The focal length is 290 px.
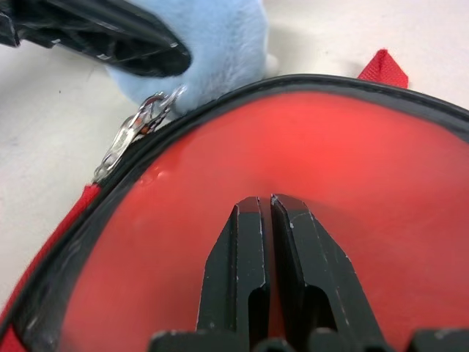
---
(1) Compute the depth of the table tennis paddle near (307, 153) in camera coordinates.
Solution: 11 centimeters.
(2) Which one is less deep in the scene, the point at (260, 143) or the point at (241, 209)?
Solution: The point at (241, 209).
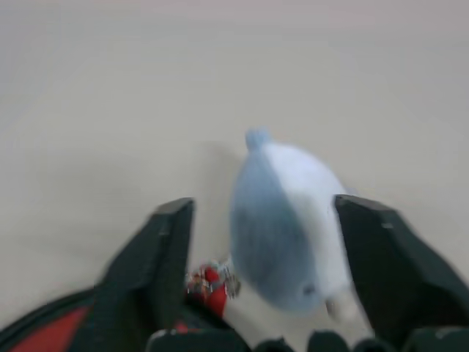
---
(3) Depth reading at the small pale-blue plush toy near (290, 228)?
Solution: 12 centimeters.
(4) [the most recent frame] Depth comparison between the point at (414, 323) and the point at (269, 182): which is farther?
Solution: The point at (269, 182).
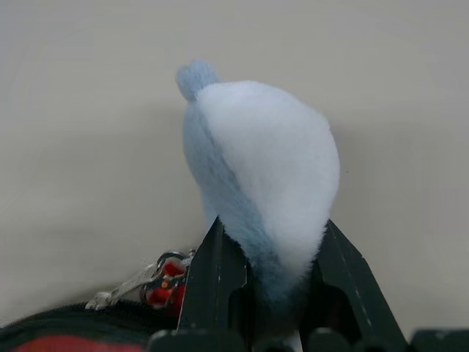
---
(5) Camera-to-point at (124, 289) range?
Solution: 11 centimeters.
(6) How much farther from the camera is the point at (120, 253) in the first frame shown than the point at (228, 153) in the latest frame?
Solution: 4 centimeters.
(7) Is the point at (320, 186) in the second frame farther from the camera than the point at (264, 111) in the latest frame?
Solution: Yes.
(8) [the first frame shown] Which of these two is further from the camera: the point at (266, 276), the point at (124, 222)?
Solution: The point at (124, 222).
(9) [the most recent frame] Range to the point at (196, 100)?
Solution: 8 centimeters.
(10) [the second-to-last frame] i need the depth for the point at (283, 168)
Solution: 13 centimeters.
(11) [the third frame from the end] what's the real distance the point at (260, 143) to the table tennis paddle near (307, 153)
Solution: 2 centimeters.
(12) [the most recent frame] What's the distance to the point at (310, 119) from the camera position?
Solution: 7 centimeters.
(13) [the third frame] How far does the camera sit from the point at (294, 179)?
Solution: 6 centimeters.
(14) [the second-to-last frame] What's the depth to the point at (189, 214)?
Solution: 10 centimeters.
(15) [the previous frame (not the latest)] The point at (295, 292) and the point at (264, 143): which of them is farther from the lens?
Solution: The point at (264, 143).
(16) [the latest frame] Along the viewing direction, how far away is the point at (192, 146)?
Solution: 7 centimeters.
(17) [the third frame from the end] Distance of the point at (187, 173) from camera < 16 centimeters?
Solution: Yes.
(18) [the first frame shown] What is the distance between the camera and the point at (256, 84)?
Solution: 12 centimeters.
